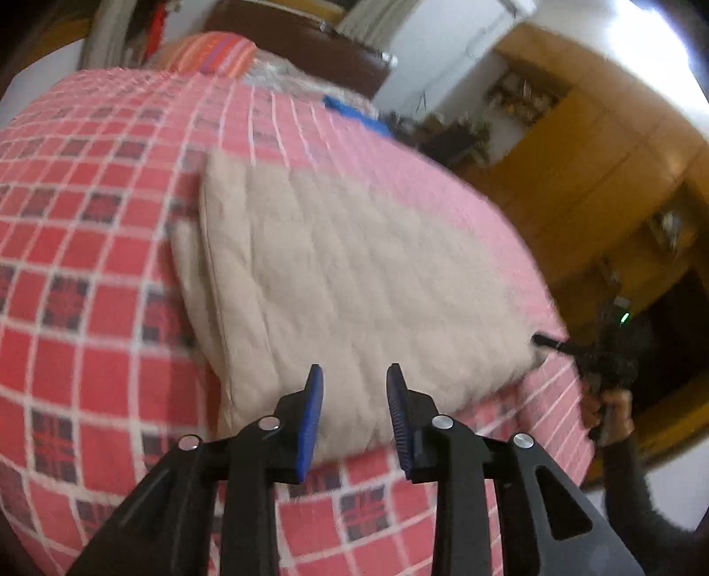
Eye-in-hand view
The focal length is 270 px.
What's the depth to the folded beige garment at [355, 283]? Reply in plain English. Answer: The range from the camera to the folded beige garment at [355, 283] is 230mm.
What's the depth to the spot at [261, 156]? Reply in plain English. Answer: The range from the camera to the spot at [261, 156] is 323mm.
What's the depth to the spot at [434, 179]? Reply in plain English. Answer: The range from the camera to the spot at [434, 179] is 680mm.
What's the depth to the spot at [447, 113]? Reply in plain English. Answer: The range from the camera to the spot at [447, 113] is 2548mm.
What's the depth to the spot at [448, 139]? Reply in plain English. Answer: The range from the camera to the spot at [448, 139] is 2189mm.
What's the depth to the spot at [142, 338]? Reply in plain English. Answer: The range from the camera to the spot at [142, 338] is 149mm.
